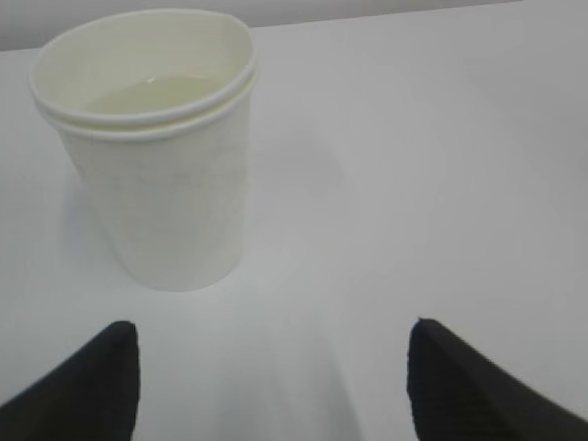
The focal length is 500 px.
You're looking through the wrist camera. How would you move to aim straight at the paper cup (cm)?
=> You'd go 3.3 cm to the left and 4.1 cm up.
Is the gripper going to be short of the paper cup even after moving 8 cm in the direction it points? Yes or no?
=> No
